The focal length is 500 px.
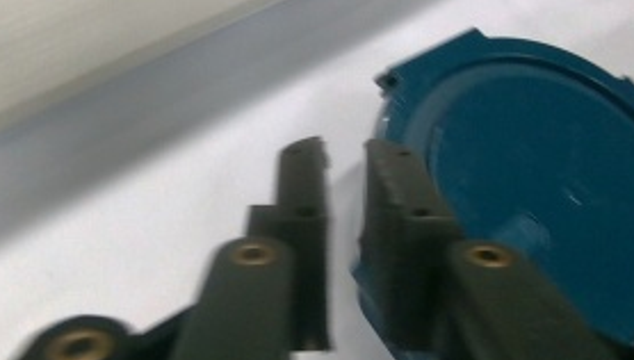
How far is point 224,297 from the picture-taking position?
69 millimetres

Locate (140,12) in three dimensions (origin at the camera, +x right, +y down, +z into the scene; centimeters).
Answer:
(-8.4, -8.0, 23.6)

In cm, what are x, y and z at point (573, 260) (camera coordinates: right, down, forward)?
(8.6, 2.7, 16.7)

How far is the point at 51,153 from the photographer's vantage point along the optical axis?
0.210 metres

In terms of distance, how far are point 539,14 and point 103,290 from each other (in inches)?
12.26

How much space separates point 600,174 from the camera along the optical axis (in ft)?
0.612

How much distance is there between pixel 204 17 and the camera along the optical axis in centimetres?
24.4

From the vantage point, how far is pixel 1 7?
21.8 cm

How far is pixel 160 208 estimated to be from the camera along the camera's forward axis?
0.692 feet

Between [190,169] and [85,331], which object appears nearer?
[85,331]

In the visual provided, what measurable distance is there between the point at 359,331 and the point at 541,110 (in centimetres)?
11.6

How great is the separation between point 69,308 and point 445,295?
15.8 cm

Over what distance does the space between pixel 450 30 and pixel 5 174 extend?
24.9 cm

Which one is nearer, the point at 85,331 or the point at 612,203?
the point at 85,331

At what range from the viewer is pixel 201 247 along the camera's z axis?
20.8 centimetres

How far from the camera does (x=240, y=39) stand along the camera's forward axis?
261 mm

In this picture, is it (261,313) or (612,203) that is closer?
(261,313)
